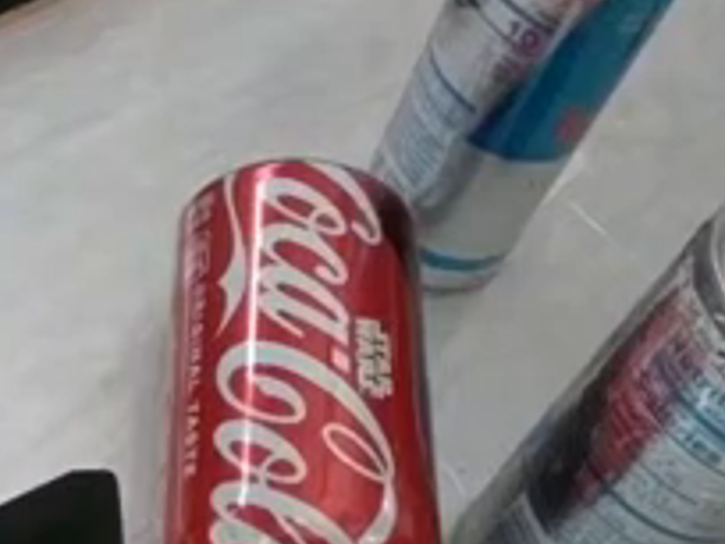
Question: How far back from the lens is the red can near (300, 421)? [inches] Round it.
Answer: 10 in

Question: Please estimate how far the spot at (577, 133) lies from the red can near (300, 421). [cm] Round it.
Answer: 12 cm

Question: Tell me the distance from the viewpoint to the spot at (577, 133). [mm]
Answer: 317 mm

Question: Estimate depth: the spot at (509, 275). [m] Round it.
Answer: 0.38 m

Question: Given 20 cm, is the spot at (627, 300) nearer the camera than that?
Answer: no

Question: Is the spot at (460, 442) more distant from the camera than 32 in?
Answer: no

